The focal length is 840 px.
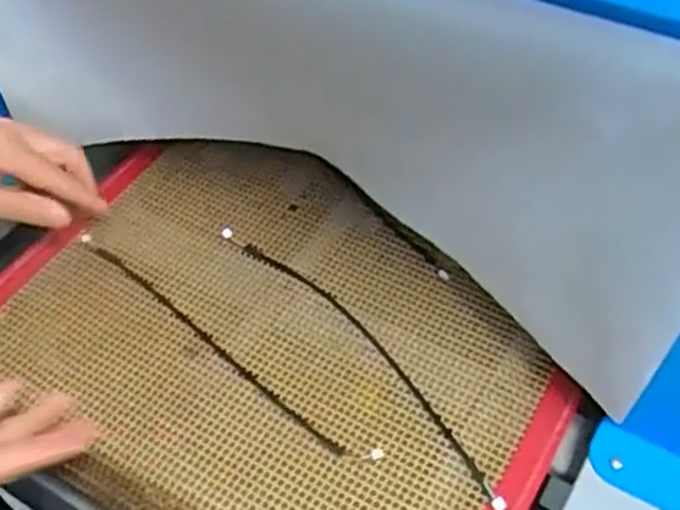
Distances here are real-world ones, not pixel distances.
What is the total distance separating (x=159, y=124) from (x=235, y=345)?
0.576 ft

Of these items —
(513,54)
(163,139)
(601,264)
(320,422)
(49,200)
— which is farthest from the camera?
(163,139)

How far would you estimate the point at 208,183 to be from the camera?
646 mm

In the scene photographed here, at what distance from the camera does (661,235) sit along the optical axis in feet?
1.263

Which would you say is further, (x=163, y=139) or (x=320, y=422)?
(x=163, y=139)

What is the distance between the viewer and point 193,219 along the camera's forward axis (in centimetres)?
62.9

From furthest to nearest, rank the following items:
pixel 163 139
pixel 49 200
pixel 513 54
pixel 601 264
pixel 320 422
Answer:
pixel 163 139 → pixel 49 200 → pixel 320 422 → pixel 601 264 → pixel 513 54

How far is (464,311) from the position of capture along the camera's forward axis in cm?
57.2

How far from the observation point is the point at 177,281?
0.596 metres

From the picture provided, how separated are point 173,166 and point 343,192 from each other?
13.5cm

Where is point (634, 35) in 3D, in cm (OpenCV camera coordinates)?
(11.1, -8.3, 32.0)

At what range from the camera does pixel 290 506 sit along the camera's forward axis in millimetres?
481

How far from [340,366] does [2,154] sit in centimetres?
27.0

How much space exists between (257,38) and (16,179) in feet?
0.690

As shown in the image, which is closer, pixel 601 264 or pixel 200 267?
pixel 601 264

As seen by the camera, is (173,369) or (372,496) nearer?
(372,496)

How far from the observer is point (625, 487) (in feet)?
1.562

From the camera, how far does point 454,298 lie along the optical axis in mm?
577

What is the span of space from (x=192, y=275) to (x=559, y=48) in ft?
1.092

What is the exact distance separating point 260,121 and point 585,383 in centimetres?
27.2

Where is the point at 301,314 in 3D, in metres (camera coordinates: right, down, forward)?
(-0.026, 0.041, 0.573)

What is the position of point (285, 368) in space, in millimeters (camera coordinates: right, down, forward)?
(-35, 74, 548)

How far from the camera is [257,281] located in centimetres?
58.9
